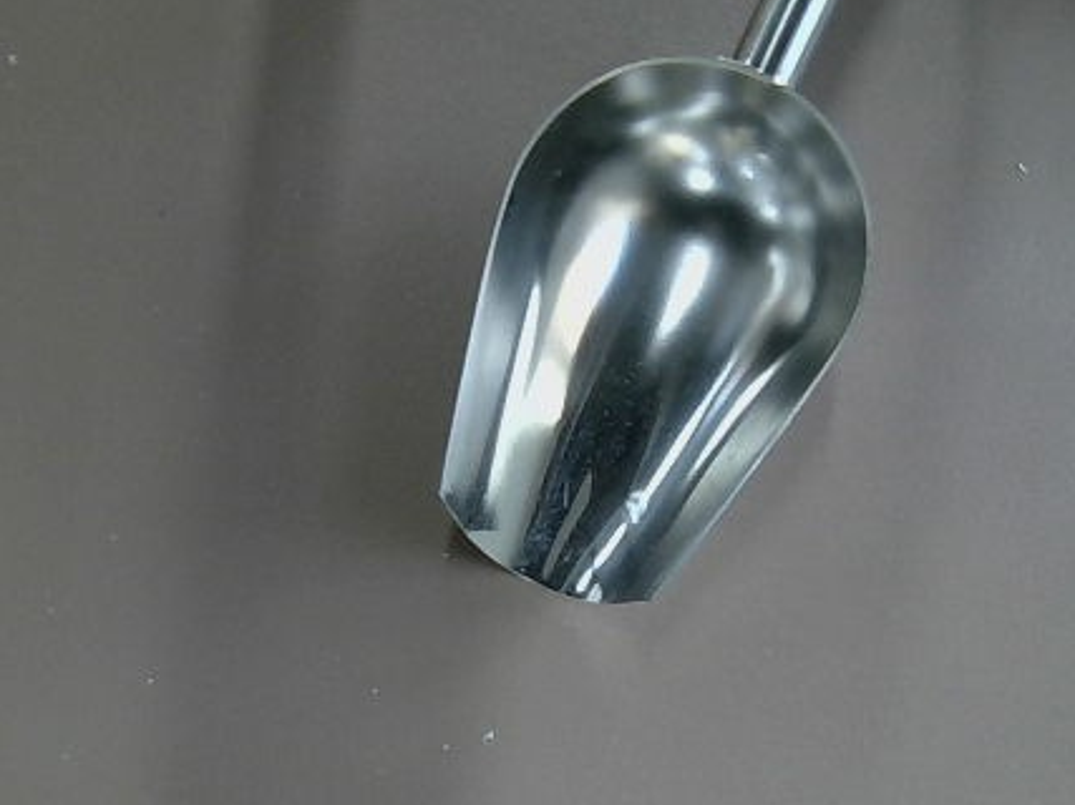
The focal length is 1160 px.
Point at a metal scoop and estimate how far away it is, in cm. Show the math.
Position in the image: (678, 250)
Opposite edges: (593, 598), (728, 61)
Apparent size = sqrt((728 - 593)^2 + (598 - 61)^2) = 554 px
True size ≈ 14.3 cm
Distance = focal length * true size / apparent size = 1160 * 14.3 / 554 = 29.9 cm
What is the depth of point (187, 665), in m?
0.342
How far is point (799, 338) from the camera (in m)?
0.310
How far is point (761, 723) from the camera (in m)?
0.338
